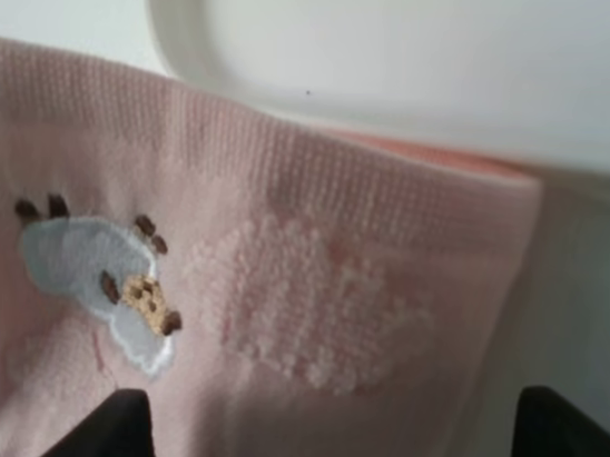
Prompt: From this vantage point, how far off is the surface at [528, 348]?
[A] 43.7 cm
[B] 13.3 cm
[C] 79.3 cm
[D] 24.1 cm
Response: [B]

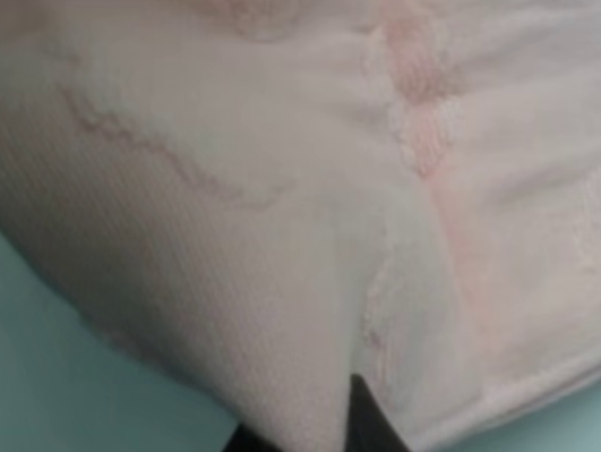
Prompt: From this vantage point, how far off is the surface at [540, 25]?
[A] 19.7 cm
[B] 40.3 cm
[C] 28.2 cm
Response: [A]

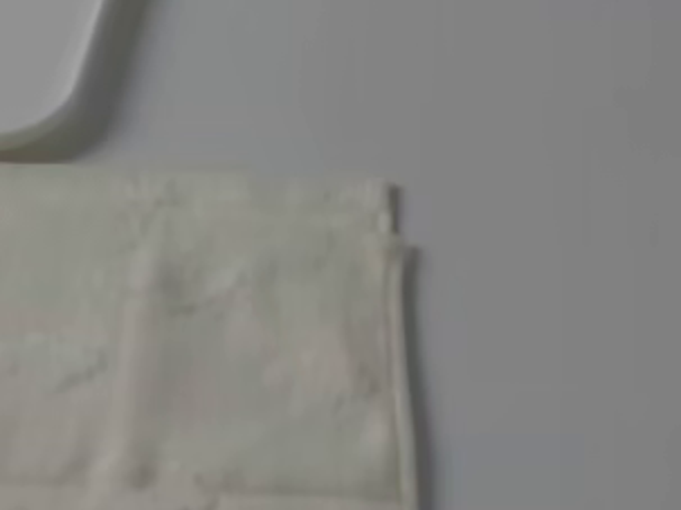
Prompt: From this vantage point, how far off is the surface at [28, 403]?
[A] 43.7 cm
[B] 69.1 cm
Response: [A]

